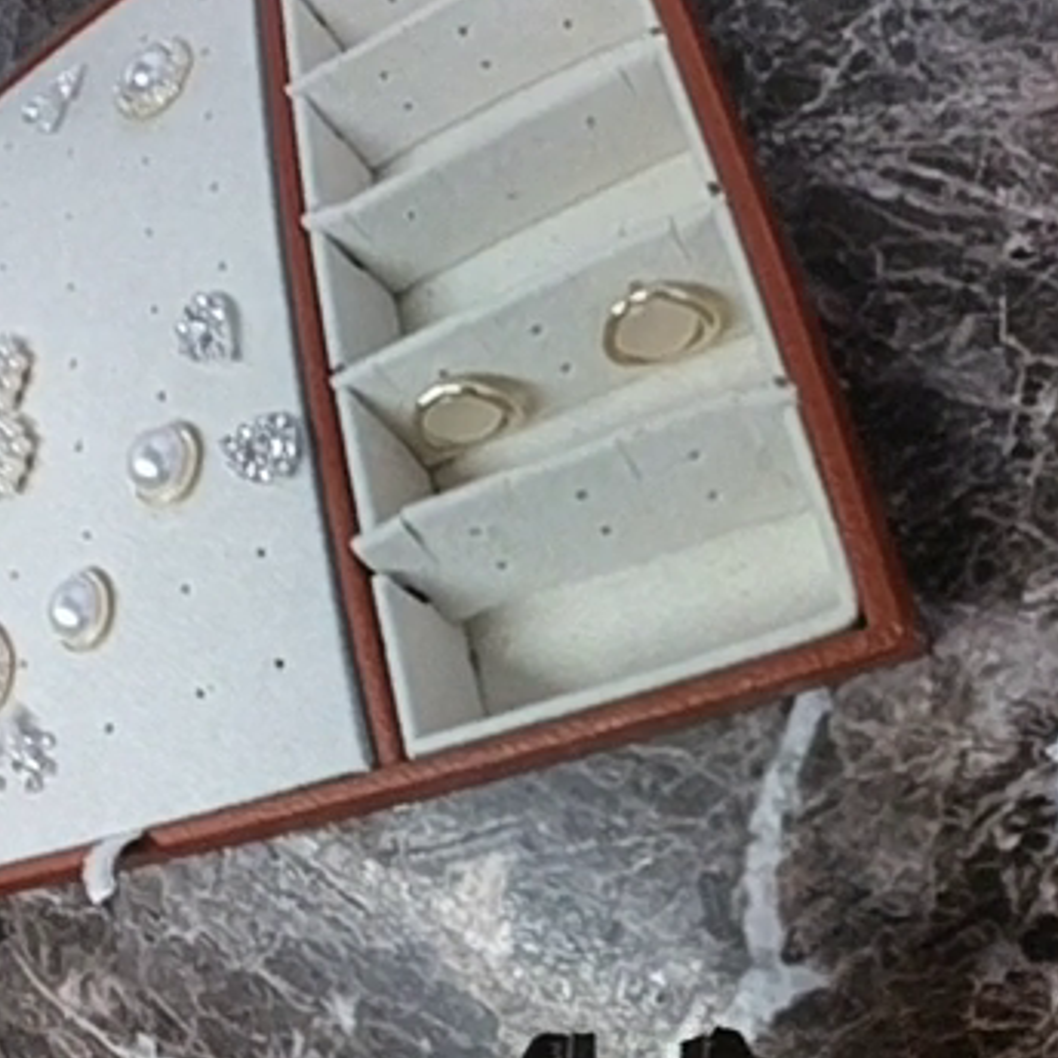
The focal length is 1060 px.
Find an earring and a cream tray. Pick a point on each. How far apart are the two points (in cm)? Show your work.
Earring: at (665, 321), depth ~ 12.2 cm
Cream tray: at (324, 429), depth ~ 12.7 cm
Gap across the image ~ 4.4 cm
Depth gap = 12.7 - 12.2 = 0.5 cm
Distance = sqrt(gap across the image**2 + depth gap**2) = sqrt(4.4**2 + 0.5**2) = 4.4 cm
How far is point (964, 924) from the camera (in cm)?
11.3
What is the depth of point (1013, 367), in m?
0.12
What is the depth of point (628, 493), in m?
0.12
